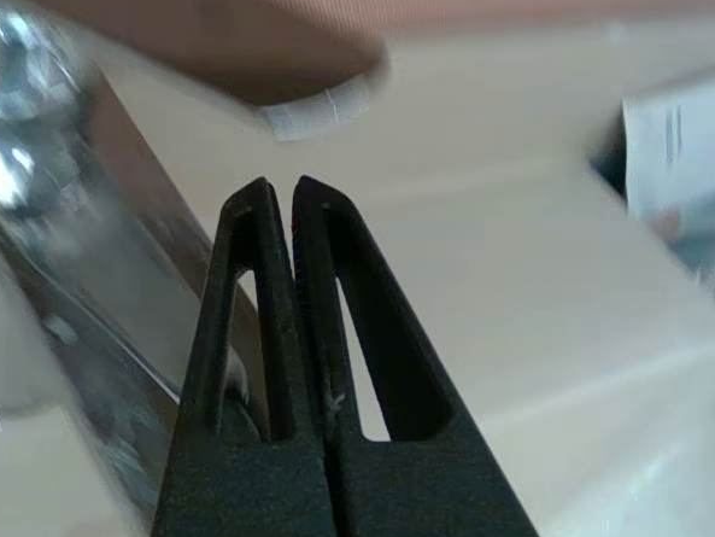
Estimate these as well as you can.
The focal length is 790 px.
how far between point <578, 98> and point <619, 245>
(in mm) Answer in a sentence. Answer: A straight line from point <578, 98> to point <619, 245> would be 76 mm long.
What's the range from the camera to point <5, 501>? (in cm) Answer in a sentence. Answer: Point <5, 501> is at a depth of 24 cm.
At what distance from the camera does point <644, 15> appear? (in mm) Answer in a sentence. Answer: In camera coordinates, point <644, 15> has a depth of 415 mm.
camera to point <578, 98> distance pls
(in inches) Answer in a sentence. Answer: From where the picture was taken, point <578, 98> is about 16 in away.
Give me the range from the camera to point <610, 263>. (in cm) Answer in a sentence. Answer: Point <610, 263> sits 40 cm from the camera.
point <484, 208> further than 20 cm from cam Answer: Yes.
